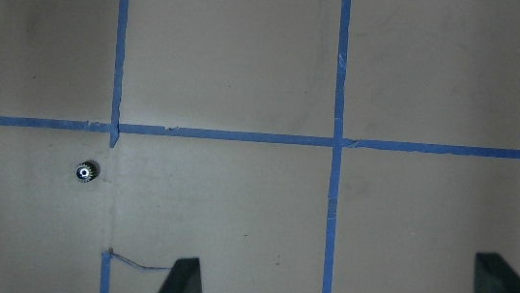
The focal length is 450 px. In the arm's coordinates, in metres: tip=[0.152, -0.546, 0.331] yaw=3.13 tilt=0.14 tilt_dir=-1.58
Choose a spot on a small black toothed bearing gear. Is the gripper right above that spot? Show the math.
Small black toothed bearing gear: at (88, 170)
Going straight down, the gripper lands at: (314, 166)
Offset right in the picture ≈ -0.246 m
Offset up in the picture ≈ 0.000 m
Picture right, in the arm's axes = (cos(yaw), sin(yaw)) = (cos(3.13), sin(3.13)) = (-1.000, 0.012)
Picture up, in the arm's axes = (-sin(yaw), cos(yaw)) = (-0.012, -1.000)
Move = offset right × picture right + offset up × picture up = -0.246 × (-1.000, 0.012) + 0.000 × (-0.012, -1.000) = (0.246, -0.003) m
Target = tip + move = (0.152, -0.546) + (0.246, -0.003) = (0.398, -0.549) m
Distance to move = √(0.246² + (-0.003)²) = 0.246 m
Lined up (within 0.02 m)? 0.246 ≥ 0.02, so no
